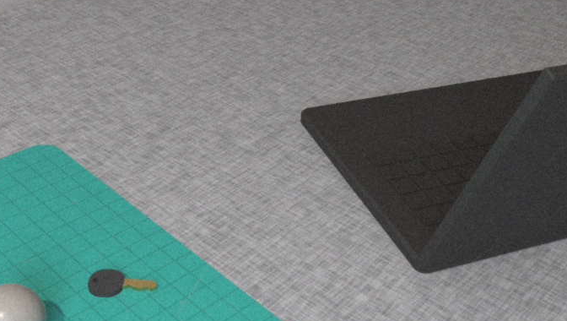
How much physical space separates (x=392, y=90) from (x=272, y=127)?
0.433 ft

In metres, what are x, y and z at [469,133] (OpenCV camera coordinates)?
(0.153, -0.022, 0.642)

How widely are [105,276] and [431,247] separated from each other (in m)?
0.205

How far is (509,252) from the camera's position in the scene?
53.7cm

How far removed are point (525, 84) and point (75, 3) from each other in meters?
0.480

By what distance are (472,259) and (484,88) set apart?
236 millimetres

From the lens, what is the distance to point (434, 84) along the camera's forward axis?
2.415ft

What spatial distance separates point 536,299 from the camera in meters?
0.500

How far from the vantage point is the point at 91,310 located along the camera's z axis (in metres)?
0.475

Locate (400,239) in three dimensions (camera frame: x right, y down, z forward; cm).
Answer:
(7.9, 5.3, 52.8)

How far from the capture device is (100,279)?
0.493 metres

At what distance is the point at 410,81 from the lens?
0.740m

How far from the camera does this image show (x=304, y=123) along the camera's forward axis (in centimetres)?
65.8

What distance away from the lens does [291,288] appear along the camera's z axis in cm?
49.9

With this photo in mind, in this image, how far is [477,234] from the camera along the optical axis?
1.596ft

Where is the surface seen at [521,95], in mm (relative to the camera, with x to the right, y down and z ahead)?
(213, -59, 702)

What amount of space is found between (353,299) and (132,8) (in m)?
0.485
